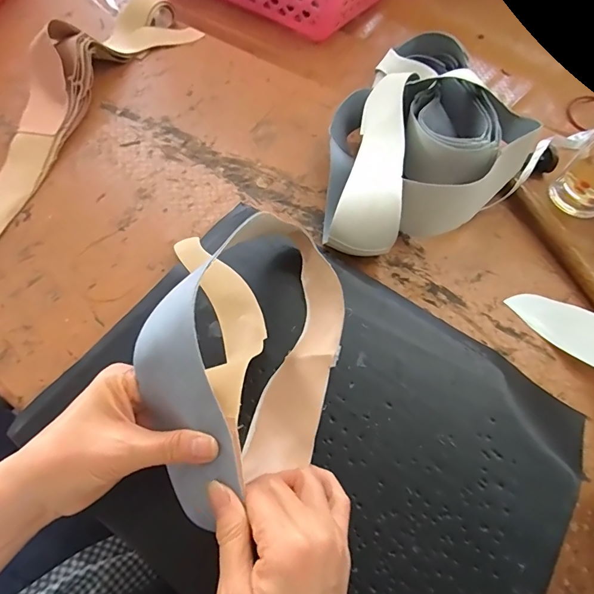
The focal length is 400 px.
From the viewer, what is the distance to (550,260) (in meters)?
0.47

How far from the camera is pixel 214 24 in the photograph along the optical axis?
25.70 inches

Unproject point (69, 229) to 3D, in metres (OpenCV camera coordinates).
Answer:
(-0.252, -0.074, 0.444)

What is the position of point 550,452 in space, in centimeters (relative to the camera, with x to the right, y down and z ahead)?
(22.0, 13.5, 34.8)

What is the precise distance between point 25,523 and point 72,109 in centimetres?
46.6

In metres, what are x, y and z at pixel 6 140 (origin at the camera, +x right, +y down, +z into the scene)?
(-0.362, -0.195, 0.499)

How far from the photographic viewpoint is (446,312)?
1.409 feet

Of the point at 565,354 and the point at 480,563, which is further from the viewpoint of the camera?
the point at 565,354

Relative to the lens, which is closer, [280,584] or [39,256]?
[280,584]

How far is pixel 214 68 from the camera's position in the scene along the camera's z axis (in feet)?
1.90

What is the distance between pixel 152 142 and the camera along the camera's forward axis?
51.2 centimetres

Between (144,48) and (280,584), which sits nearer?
(280,584)

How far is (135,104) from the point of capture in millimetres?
538

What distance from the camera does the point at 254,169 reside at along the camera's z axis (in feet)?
1.66

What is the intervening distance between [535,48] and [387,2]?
0.875 ft

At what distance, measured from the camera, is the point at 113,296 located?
416mm

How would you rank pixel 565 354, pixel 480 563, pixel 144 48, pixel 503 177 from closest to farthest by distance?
pixel 480 563, pixel 565 354, pixel 503 177, pixel 144 48

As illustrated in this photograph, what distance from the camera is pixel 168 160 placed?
0.50 m

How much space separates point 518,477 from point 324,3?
629mm

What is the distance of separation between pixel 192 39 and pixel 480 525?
0.71 meters

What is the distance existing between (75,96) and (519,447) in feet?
2.06

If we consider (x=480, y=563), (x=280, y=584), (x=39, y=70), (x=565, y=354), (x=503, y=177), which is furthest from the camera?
(x=39, y=70)

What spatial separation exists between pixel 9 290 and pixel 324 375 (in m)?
0.33
